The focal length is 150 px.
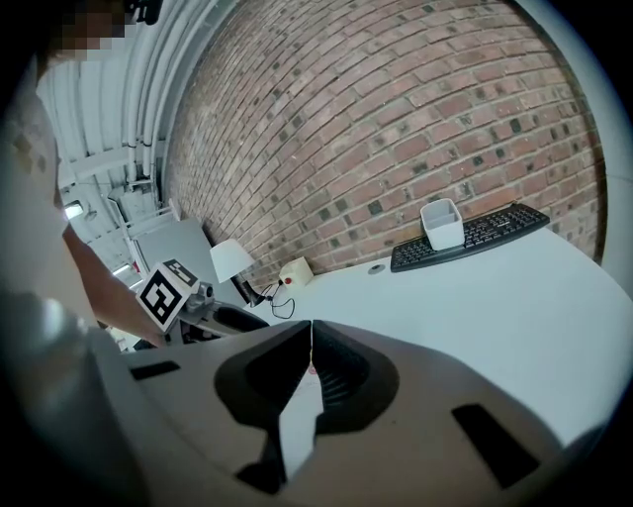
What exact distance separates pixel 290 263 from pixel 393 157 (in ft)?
1.982

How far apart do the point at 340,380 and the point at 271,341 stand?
0.047 metres

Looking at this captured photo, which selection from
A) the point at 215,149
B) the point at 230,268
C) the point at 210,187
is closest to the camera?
the point at 230,268

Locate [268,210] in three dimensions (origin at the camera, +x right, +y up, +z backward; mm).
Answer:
(-222, 182, -697)

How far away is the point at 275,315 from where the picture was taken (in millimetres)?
510

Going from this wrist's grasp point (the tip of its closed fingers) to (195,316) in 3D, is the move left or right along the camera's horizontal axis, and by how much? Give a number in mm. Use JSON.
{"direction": "left", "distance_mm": 150}

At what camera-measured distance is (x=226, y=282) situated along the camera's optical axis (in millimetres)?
1088

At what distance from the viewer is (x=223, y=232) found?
39.71 inches

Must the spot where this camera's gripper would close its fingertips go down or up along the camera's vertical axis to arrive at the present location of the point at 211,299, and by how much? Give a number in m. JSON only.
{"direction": "down", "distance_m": 0.032}

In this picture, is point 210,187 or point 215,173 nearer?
point 215,173

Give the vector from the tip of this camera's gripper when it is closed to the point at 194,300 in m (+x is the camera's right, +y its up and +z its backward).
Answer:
(-0.162, -0.021, -0.065)

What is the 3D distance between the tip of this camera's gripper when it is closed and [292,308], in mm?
440

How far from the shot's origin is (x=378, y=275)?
1.366ft

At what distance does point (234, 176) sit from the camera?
72.0 centimetres

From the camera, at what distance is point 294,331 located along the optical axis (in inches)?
3.65

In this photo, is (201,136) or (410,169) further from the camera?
(201,136)

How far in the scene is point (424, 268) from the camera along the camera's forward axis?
1.057 ft

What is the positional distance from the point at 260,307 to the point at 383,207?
0.674 meters

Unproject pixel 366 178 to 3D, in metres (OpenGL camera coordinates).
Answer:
(0.166, 0.221, -0.438)

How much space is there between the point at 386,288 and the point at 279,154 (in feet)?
2.008

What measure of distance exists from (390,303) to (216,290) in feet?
3.856

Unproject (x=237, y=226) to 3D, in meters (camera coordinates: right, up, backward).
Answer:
(-0.483, 0.137, -0.880)

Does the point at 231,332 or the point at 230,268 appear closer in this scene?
the point at 231,332

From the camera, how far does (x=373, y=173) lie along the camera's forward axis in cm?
42.2

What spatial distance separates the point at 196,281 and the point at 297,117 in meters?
0.600

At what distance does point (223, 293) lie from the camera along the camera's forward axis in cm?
103.6

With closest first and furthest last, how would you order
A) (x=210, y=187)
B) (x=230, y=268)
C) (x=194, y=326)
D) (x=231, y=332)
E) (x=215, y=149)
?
(x=194, y=326)
(x=231, y=332)
(x=230, y=268)
(x=215, y=149)
(x=210, y=187)
